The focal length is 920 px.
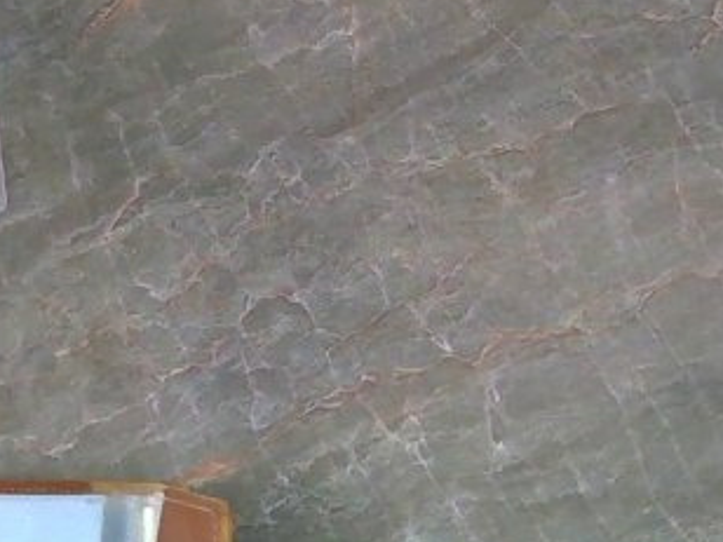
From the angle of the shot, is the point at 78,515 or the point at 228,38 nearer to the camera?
the point at 78,515

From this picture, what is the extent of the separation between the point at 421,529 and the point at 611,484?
0.054m

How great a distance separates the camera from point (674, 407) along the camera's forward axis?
24.1 cm

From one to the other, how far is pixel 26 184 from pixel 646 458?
0.732ft

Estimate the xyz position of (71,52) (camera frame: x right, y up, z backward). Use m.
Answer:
(-0.104, 0.078, -0.324)

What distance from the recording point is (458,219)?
0.267m

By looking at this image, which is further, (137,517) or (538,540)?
(137,517)

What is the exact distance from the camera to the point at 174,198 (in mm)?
301

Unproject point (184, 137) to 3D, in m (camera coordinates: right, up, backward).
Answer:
(-0.059, 0.045, -0.303)

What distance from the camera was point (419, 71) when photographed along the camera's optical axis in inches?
10.96

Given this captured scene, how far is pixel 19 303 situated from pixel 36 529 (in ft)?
0.255

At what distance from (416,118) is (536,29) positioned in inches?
1.73

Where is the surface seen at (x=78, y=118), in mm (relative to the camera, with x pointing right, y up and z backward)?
(-99, 54, -319)

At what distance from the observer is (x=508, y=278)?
26.0 centimetres

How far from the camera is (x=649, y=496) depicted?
0.786 ft

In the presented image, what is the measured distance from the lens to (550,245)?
0.257 metres

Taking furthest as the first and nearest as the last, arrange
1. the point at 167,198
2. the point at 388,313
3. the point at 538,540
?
the point at 167,198, the point at 388,313, the point at 538,540

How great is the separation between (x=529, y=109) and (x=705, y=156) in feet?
0.166

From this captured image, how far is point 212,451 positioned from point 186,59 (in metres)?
0.129

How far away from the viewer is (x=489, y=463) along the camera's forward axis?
255 millimetres

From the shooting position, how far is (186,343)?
0.291 metres

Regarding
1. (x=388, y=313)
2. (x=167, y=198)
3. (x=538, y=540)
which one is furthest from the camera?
(x=167, y=198)

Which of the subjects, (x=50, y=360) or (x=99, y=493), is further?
(x=50, y=360)
